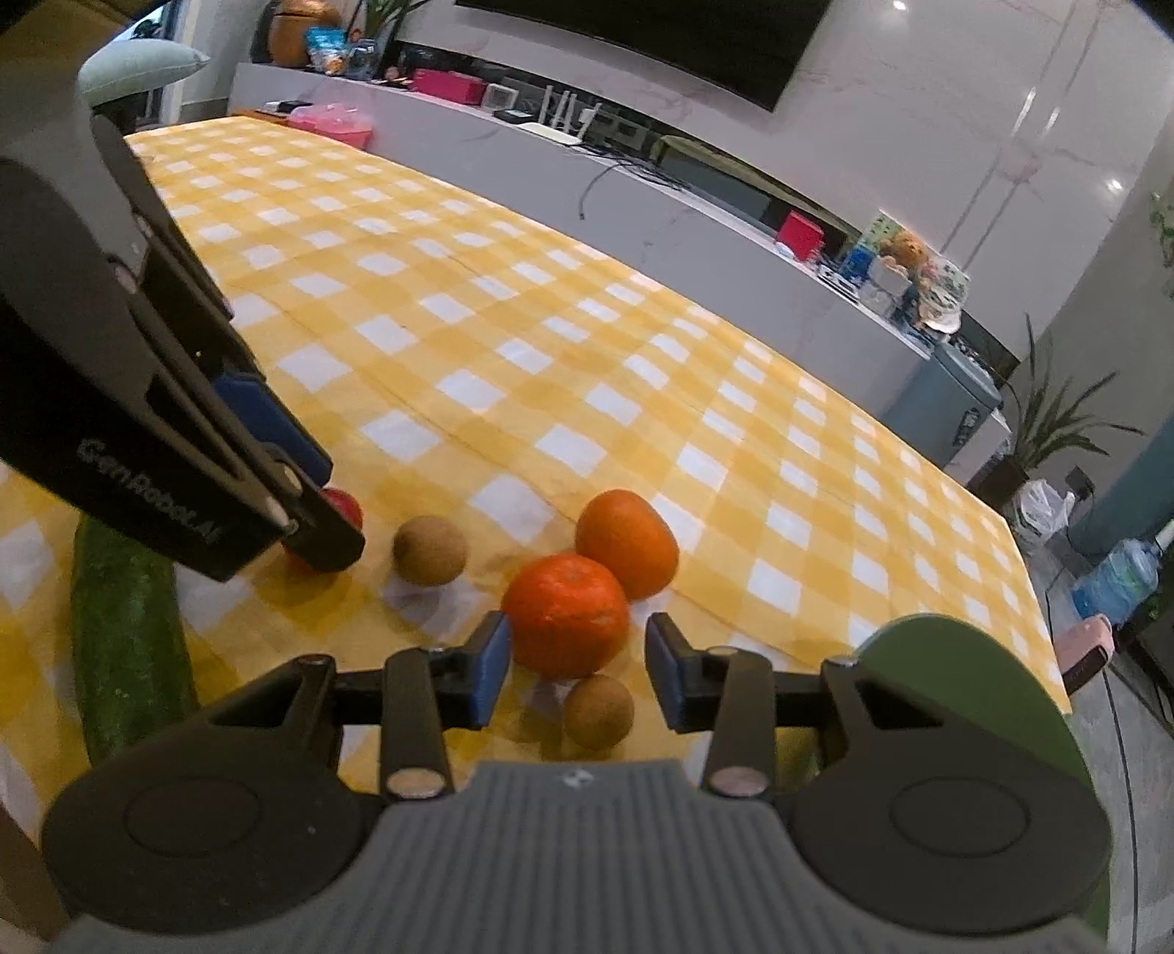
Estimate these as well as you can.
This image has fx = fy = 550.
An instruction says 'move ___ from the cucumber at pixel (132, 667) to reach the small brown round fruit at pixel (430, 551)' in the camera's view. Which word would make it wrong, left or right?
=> left
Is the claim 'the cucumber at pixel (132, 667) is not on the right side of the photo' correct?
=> yes
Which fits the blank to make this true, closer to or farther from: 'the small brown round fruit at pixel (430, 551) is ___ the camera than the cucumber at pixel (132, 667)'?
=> farther from
